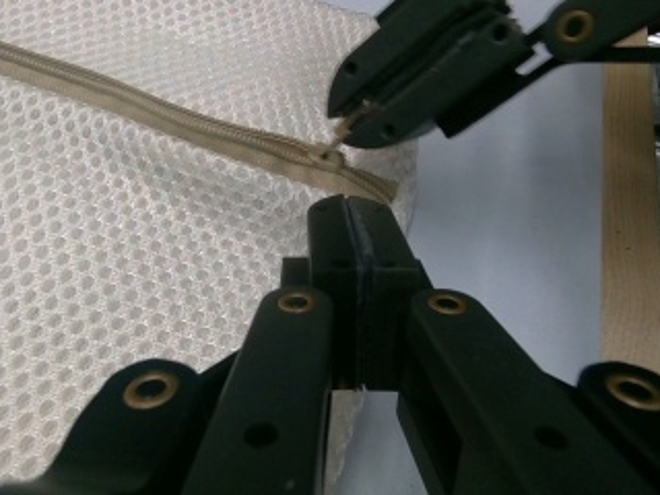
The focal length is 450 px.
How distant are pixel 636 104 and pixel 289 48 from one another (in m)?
0.129

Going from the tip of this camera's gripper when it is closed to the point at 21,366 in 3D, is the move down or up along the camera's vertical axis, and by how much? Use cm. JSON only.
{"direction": "down", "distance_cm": 2.3}

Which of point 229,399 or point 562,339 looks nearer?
point 229,399

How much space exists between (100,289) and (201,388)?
5.9 centimetres

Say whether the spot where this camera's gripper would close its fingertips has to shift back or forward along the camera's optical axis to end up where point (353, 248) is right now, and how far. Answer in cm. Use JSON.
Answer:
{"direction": "back", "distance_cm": 4.0}

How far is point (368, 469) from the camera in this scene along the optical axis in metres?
0.095

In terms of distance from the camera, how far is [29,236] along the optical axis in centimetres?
10.2

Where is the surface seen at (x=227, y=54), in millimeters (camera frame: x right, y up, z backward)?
(-32, 60, -138)

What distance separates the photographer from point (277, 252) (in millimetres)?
108

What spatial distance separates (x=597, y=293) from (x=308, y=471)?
11.3cm

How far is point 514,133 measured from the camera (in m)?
0.147

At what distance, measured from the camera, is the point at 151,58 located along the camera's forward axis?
0.433 feet

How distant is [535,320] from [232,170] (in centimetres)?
8.7

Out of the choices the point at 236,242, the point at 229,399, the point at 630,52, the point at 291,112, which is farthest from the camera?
the point at 291,112

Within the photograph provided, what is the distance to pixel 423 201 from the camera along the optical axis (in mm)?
129

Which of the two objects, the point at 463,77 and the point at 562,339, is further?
the point at 562,339

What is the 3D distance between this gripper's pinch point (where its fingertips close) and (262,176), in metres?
0.031

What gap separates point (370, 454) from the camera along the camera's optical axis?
9.6cm

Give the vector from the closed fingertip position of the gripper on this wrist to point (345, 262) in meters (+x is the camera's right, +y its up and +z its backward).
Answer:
(-0.004, 0.000, 0.043)

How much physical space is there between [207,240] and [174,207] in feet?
0.040

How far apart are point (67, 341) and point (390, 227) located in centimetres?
7.2

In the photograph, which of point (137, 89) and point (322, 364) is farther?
point (137, 89)

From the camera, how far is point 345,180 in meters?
0.109

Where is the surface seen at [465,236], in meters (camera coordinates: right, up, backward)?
(0.037, 0.003, -0.126)

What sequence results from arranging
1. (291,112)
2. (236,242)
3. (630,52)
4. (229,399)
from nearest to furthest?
(229,399) → (630,52) → (236,242) → (291,112)

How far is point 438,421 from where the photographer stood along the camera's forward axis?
6.4 cm

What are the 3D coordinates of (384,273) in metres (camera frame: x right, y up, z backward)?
(0.008, -0.004, -0.065)
